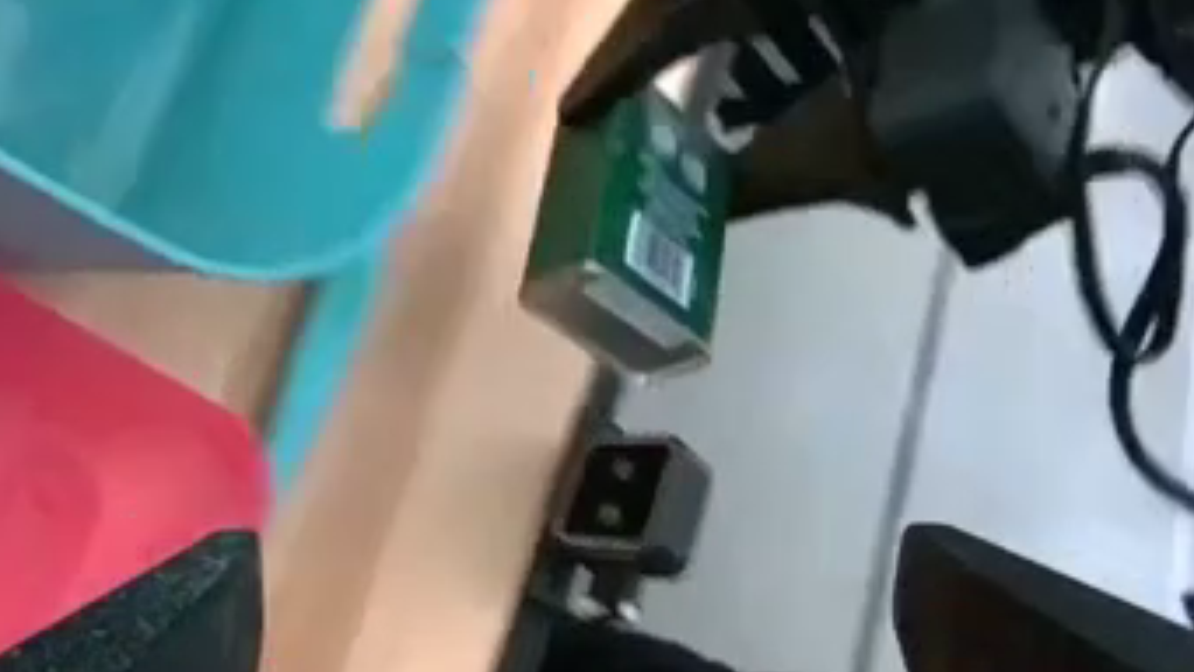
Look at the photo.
Compute the depth of the tin in camera coordinates. Measure in millimeters. -> 322
